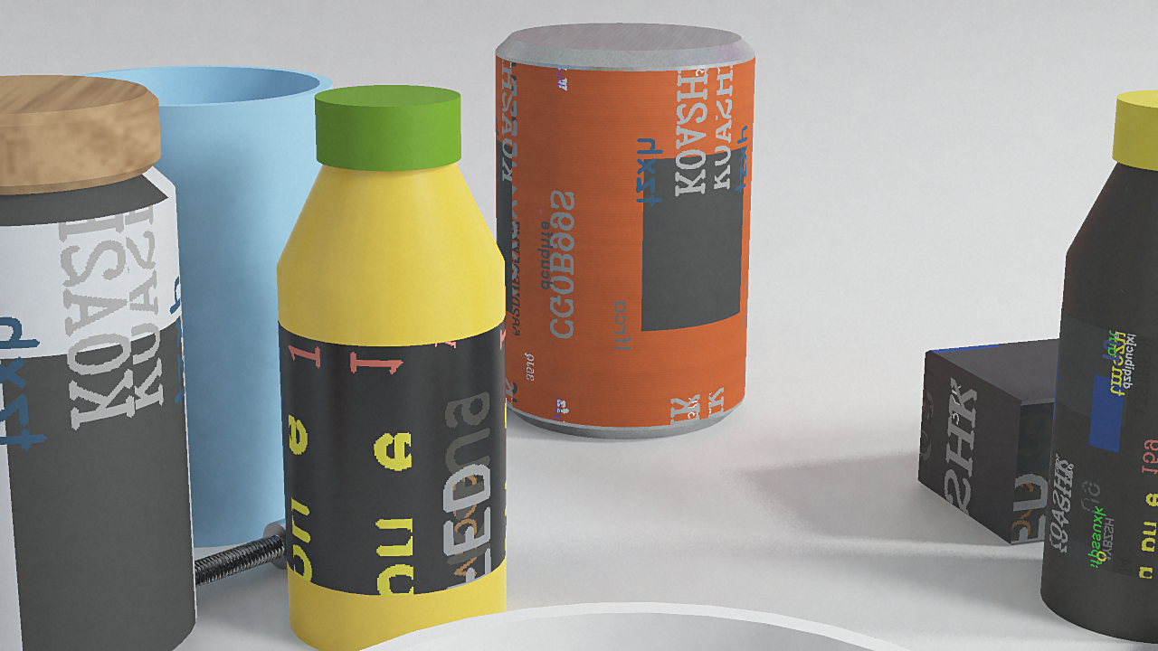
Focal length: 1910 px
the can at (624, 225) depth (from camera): 0.521 m.
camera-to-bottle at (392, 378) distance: 0.385 m.
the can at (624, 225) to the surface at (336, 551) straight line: 0.158 m.
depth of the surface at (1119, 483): 0.407 m.
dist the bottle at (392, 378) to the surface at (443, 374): 0.011 m.
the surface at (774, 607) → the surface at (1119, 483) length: 0.080 m.
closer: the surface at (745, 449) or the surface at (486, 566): The surface at (486, 566).
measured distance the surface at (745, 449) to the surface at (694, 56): 0.110 m.
